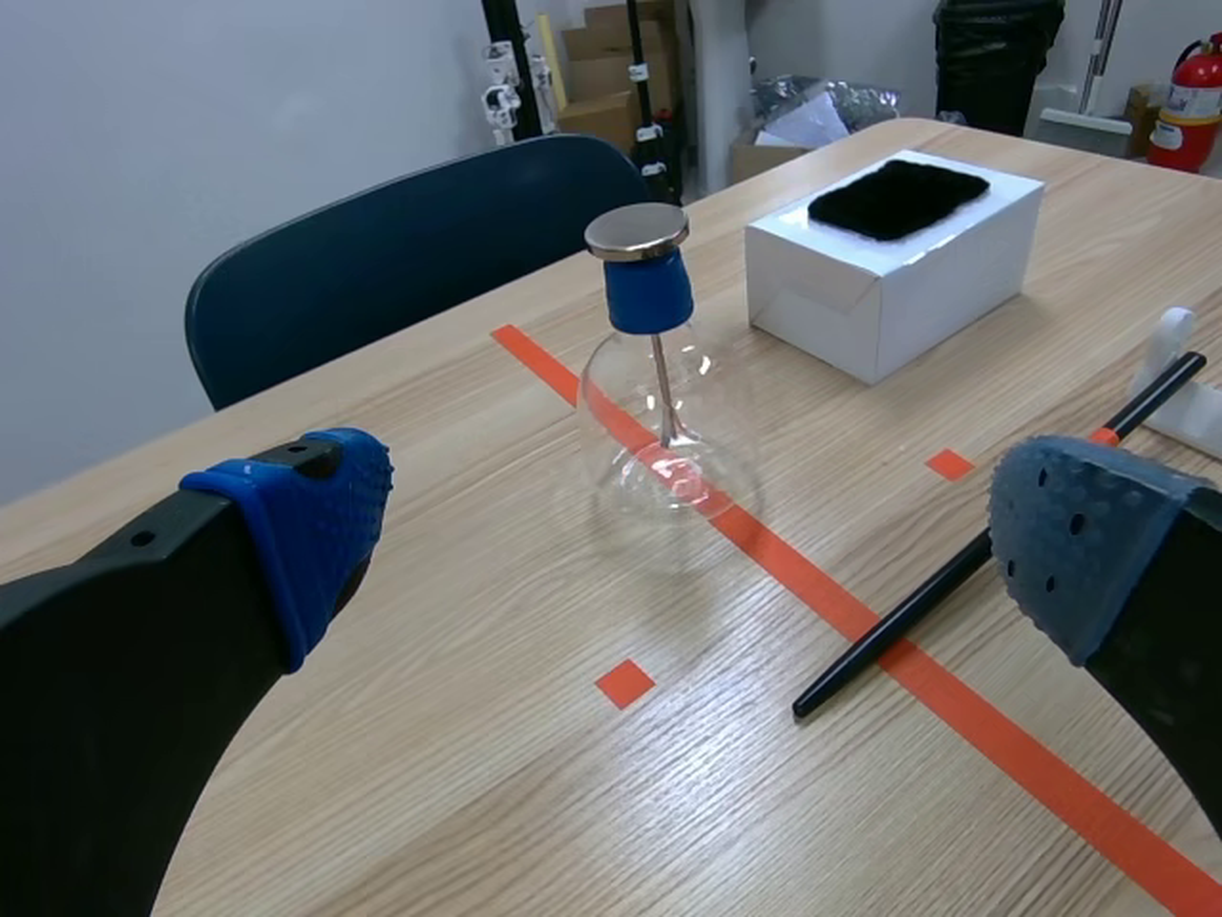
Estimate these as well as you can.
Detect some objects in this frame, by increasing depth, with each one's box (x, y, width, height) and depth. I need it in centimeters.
clear glass flask: [579, 204, 177, 319]; 37.6 cm
white plastic holder: [1130, 308, 92, 152]; 39.2 cm
white box: [745, 151, 299, 233]; 44.2 cm
dark blue chair: [185, 136, 464, 273]; 63.0 cm
white plastic holder: [483, 84, 38, 63]; 175.0 cm
white plastic holder: [529, 53, 29, 83]; 199.0 cm
black trash bin: [934, 0, 130, 136]; 203.8 cm
cardboard box: [1123, 84, 46, 75]; 208.7 cm
cardboard box: [558, 92, 82, 63]; 216.0 cm
clear plastic bag: [752, 75, 147, 74]; 218.0 cm
cardboard box: [729, 130, 81, 53]; 223.4 cm
cardboard box: [563, 23, 117, 90]; 225.4 cm

